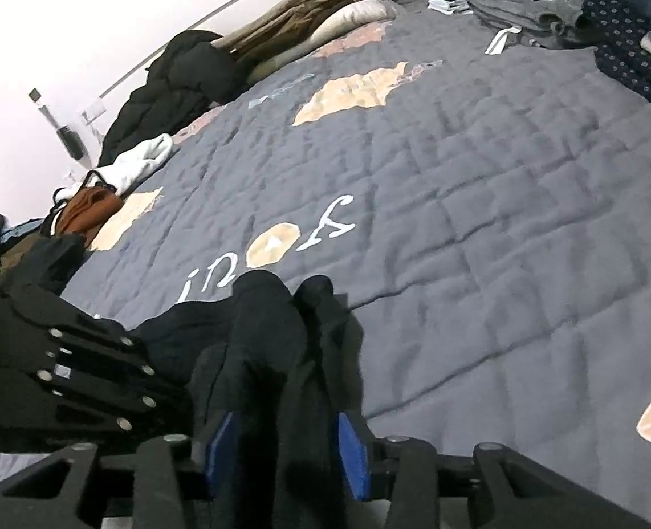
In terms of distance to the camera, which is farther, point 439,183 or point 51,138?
point 51,138

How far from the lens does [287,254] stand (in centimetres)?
36.3

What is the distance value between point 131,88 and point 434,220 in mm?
1718

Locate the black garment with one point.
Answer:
(257, 324)

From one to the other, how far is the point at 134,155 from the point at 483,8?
2.786 ft

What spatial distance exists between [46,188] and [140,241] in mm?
1790

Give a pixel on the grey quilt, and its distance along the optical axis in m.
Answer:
(491, 220), 0.272 m

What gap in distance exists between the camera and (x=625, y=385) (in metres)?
0.146

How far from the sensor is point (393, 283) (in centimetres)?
27.6

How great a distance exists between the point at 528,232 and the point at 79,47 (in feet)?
6.412

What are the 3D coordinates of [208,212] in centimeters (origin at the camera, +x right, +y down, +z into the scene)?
(-15.4, -7.1, 55.0)

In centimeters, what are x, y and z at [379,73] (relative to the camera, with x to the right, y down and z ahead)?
(9.8, -33.5, 68.7)

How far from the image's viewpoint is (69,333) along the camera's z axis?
20.0 cm

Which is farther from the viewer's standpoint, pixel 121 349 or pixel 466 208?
pixel 466 208

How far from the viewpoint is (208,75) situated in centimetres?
117.6

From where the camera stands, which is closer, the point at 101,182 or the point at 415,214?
the point at 415,214

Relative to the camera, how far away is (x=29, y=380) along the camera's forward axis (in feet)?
0.493

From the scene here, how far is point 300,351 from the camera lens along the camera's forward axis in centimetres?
19.5

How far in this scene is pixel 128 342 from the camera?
8.63 inches
